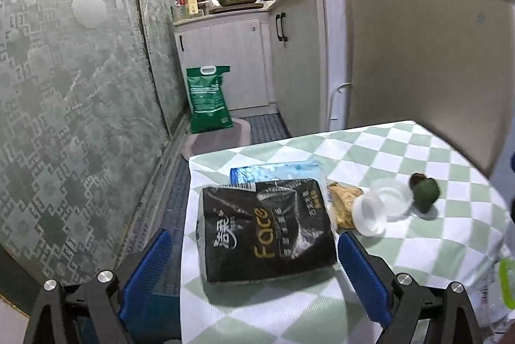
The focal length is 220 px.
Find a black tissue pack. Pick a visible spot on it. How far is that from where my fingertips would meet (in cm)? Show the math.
Where the fingertips would meet: pixel (252, 228), depth: about 13.1 cm
Black tissue pack: pixel (268, 229), depth: about 11.3 cm
Forward = object depth - fingertip depth = 11.3 - 13.1 = -1.8 cm
Right of the fingertips: about 0.8 cm
Down from the fingertips: about -0.4 cm
Distance = sqrt(forward^2 + right^2 + down^2) = sqrt((-1.8)^2 + 0.8^2 + (-0.4)^2) = 2.0 cm
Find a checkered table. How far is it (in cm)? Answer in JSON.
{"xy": [380, 156], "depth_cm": 20.6}
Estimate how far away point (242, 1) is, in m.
1.20
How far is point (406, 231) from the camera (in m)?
0.13
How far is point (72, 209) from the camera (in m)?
0.35
